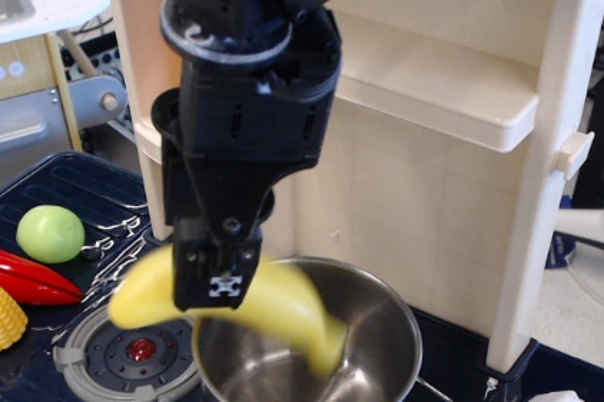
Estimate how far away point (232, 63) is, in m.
0.256
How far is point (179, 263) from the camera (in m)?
0.304
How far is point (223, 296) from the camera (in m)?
0.327
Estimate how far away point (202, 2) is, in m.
0.253
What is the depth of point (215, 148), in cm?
28.8
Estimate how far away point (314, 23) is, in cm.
27.6
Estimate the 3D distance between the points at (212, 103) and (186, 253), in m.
0.050
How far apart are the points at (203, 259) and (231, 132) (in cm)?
4.3
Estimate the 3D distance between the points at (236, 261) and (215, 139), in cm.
4.1
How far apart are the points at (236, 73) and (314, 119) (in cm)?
3.3
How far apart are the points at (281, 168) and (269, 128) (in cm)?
1.5
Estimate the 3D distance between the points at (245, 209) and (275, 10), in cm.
6.2
